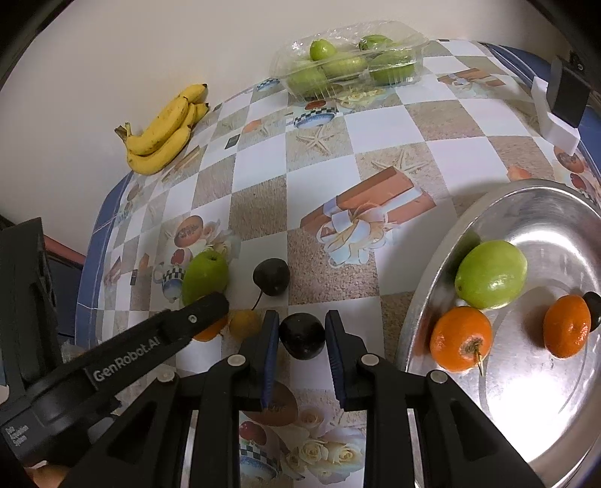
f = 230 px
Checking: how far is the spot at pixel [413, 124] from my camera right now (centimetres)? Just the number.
17.0
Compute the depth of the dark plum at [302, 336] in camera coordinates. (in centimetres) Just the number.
11.5
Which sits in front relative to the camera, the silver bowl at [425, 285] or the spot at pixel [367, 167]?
silver bowl at [425, 285]
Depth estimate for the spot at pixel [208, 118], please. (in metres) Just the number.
0.350
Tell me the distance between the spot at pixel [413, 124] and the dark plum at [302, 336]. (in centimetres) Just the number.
20.4
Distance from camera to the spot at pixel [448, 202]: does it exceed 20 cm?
no
